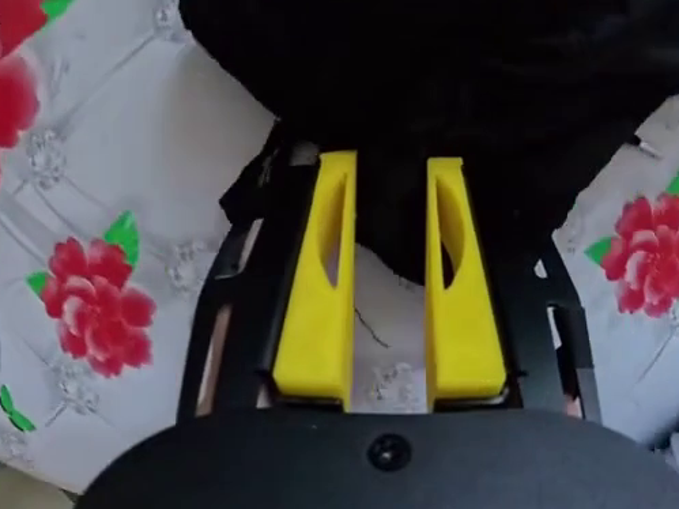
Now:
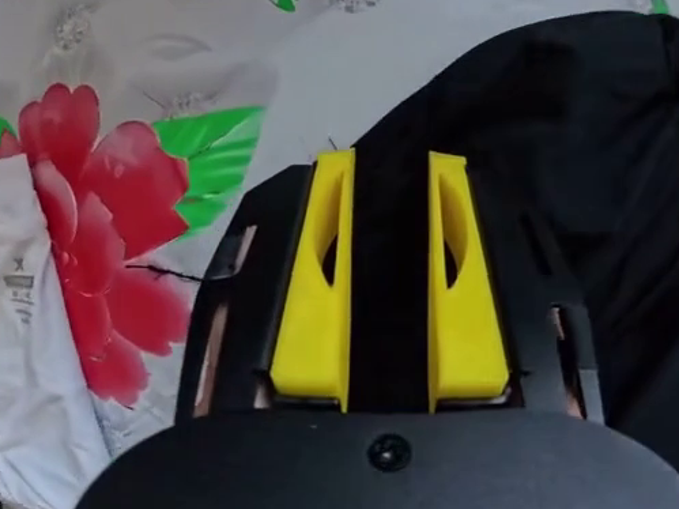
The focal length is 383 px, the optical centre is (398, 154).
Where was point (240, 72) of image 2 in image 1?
out of view
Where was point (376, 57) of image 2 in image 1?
out of view
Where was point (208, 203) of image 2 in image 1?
out of view
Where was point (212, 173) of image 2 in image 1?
out of view
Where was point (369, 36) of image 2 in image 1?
out of view
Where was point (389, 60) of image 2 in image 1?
out of view
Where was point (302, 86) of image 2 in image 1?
out of view
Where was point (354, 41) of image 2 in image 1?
out of view
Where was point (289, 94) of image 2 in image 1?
out of view
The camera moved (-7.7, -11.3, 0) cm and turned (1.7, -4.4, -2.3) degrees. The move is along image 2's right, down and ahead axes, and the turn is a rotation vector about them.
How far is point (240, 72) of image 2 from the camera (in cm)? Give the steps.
In image 1: out of view, so can't triangulate
Depth by eye ~ 17.6 cm
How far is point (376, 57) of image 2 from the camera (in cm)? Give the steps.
In image 1: out of view, so can't triangulate
Depth by eye ~ 18.1 cm
